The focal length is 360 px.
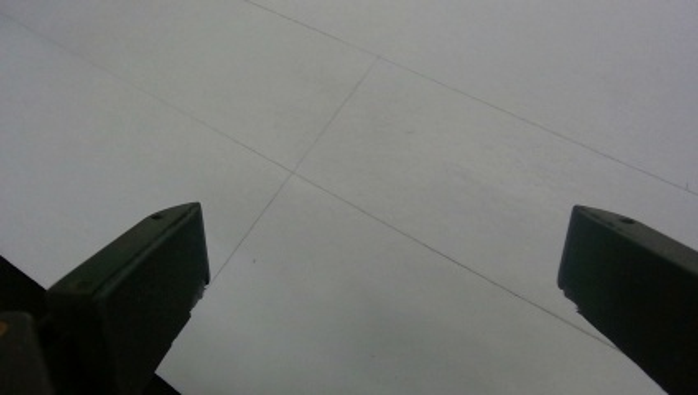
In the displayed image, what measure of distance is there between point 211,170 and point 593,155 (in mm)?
206

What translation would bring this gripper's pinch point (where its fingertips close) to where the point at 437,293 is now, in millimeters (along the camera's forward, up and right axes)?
(53, -38, 32)

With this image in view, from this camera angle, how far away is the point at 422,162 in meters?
0.192

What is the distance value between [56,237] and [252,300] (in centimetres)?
10.7

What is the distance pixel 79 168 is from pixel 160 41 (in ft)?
0.313

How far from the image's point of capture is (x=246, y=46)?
22.7 centimetres

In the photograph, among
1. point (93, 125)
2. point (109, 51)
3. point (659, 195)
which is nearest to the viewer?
point (659, 195)

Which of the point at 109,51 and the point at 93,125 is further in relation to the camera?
the point at 109,51

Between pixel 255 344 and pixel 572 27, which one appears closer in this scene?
pixel 255 344

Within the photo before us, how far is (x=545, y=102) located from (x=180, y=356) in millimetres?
230

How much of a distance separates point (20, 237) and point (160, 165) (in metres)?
0.075

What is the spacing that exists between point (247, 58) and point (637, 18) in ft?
0.825

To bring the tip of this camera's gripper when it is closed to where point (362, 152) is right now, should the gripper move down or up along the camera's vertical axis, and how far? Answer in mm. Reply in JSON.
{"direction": "up", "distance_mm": 31}

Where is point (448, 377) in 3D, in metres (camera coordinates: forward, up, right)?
(0.151, -0.077, 0.043)

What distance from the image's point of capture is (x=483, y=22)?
23.1 centimetres

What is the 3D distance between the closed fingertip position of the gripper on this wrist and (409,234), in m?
0.069

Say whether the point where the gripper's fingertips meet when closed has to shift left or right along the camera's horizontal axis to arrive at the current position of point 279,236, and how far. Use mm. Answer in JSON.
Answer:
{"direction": "left", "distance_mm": 43}

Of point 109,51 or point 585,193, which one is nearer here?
point 585,193

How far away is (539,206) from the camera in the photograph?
181 mm

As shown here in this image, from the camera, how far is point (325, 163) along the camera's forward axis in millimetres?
193

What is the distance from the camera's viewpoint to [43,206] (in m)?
0.185

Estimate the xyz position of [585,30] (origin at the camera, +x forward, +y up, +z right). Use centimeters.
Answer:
(22.7, 10.6, 15.1)

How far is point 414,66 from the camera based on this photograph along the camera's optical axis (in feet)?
0.715

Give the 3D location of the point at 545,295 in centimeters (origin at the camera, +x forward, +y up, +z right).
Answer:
(16.3, -4.5, 9.1)

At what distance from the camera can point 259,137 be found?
0.656ft

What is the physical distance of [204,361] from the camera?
0.156 metres

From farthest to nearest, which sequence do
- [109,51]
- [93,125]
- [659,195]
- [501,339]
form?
[109,51] → [93,125] → [659,195] → [501,339]
